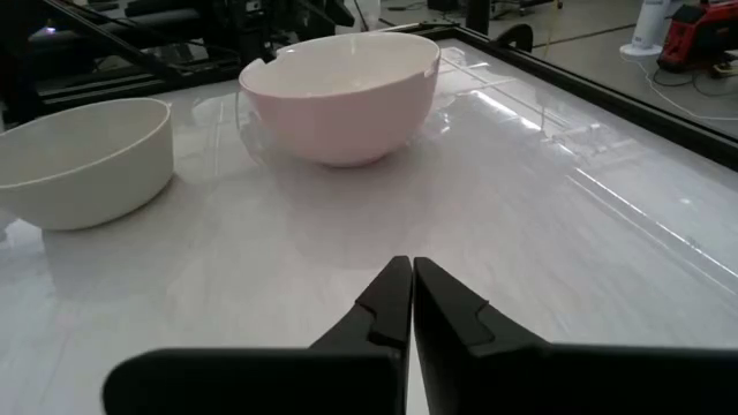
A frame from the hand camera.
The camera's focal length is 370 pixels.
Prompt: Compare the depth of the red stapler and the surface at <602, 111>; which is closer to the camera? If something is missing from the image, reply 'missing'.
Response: missing

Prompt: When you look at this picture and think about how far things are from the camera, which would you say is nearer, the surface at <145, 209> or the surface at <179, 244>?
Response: The surface at <179, 244> is nearer.

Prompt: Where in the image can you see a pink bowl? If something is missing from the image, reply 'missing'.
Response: <340, 98>

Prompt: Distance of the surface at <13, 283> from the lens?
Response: Depth: 30 cm.

